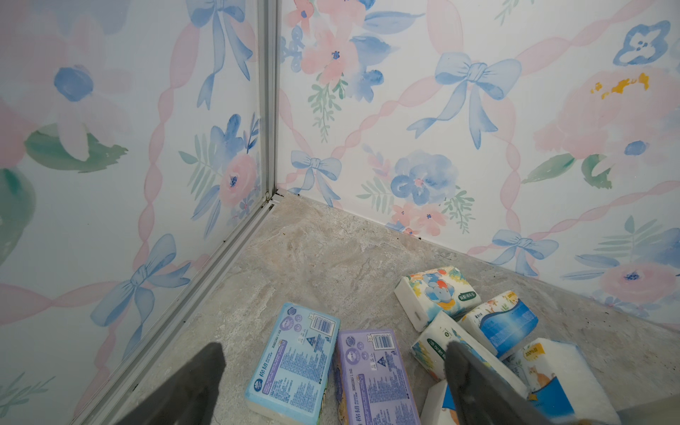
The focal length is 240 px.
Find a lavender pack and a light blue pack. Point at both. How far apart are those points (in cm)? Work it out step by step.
Lavender pack: at (372, 379), depth ≈ 33.8 cm
Light blue pack: at (294, 360), depth ≈ 33.3 cm
Offset across the image ≈ 11.3 cm
Depth offset = 33.8 - 33.3 = 0.5 cm
Distance = sqrt(offset across the image^2 + depth offset^2) = sqrt(11.3^2 + 0.5^2) = 11.3 cm
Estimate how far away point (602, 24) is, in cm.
36.8
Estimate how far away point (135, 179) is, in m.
0.314
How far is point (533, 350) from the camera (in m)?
0.349
